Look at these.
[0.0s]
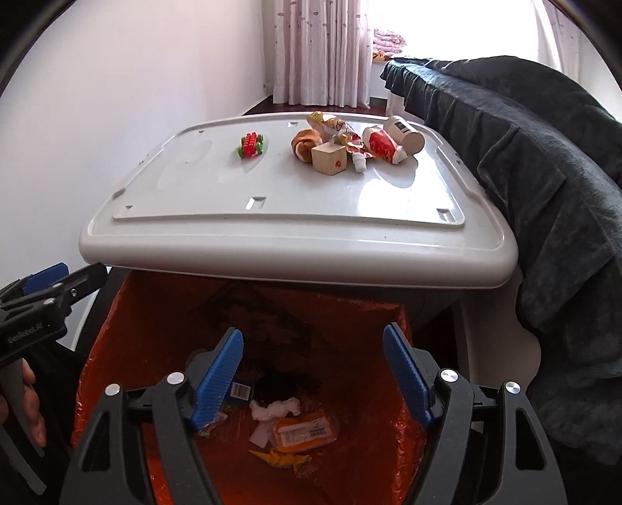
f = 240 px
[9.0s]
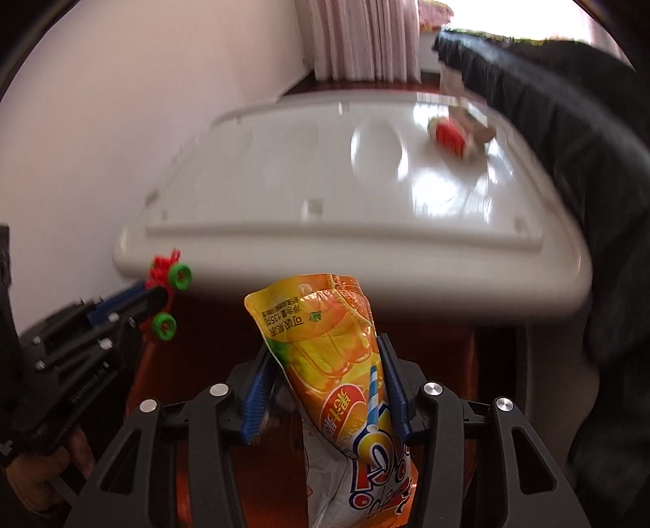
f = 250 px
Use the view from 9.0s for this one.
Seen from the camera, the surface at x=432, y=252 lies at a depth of 18.8 cm.
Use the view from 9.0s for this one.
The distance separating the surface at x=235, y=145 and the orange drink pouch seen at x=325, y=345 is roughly 37.8 cm.
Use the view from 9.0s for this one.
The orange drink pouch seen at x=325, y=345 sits 9.1 cm from the camera.
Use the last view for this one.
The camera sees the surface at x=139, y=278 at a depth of 24.4 cm.
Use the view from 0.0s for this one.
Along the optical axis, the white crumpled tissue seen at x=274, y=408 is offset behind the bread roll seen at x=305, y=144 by 7.8 cm.
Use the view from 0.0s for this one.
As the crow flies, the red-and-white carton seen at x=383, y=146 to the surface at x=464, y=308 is 32.8 cm.
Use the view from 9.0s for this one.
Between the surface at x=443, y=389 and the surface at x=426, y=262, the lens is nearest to the surface at x=443, y=389.
